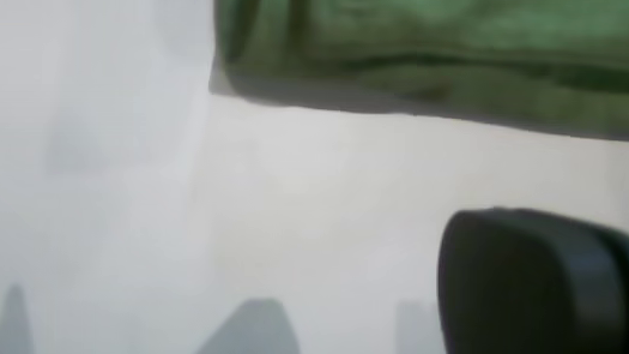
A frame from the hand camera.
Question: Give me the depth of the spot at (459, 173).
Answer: 7.2 inches

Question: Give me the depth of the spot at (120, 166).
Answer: 6.1 inches

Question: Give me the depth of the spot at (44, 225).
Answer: 5.8 inches

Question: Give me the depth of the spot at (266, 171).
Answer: 6.5 inches

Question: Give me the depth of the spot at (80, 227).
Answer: 5.9 inches

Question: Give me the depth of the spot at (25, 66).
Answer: 6.0 inches

